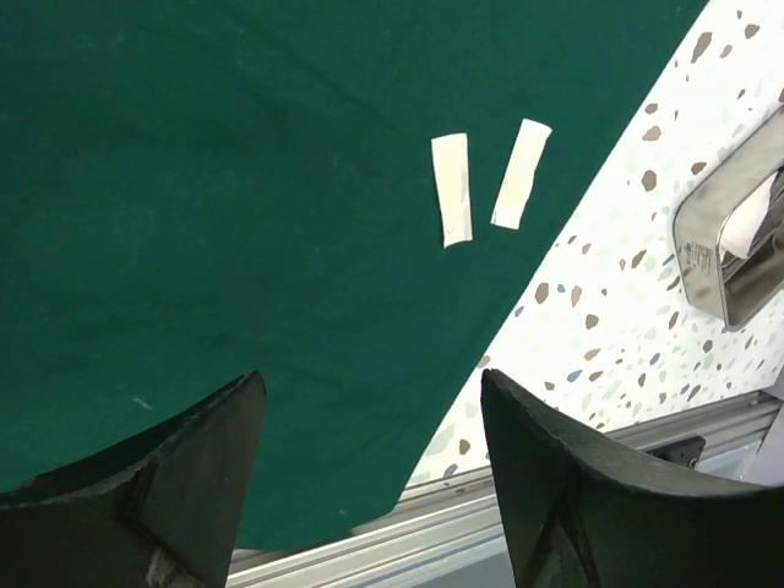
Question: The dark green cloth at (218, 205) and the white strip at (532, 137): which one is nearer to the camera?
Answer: the dark green cloth

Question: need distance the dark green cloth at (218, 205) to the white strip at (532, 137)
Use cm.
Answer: 20.0 cm

